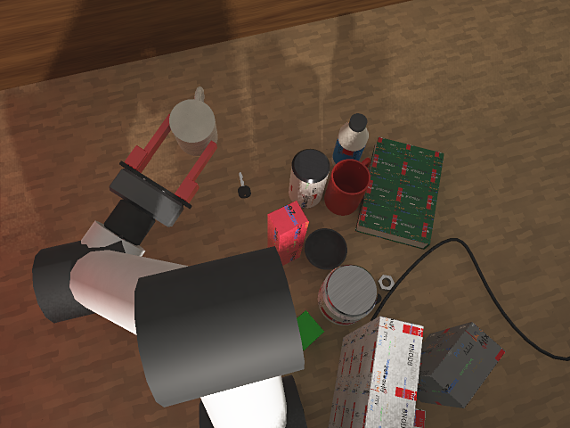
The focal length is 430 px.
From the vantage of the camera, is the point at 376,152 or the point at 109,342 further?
the point at 376,152

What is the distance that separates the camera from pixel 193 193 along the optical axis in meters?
0.666

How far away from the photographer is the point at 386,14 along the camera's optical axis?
1.022m

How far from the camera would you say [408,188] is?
823mm

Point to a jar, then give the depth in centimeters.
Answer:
(347, 294), 68.0 centimeters

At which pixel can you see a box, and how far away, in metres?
(455, 365), 0.579 metres

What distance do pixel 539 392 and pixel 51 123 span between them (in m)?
1.045

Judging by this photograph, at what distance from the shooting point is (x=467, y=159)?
0.888m

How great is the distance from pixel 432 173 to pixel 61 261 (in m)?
0.658

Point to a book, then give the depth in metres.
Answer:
(401, 193), 0.818 metres

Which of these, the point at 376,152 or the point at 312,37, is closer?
the point at 376,152

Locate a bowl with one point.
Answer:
[325,249]

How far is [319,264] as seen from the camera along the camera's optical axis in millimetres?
787

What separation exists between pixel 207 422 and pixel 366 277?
1.065 feet

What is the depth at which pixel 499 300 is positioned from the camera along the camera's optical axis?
784mm

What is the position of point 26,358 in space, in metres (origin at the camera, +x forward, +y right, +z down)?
(0.720, -0.433, 0.241)

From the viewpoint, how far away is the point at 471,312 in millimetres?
775

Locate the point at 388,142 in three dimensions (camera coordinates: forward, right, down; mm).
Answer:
(858, 207, -143)

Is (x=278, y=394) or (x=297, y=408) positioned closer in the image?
(x=278, y=394)

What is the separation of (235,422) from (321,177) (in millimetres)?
422

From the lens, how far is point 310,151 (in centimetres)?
74.3
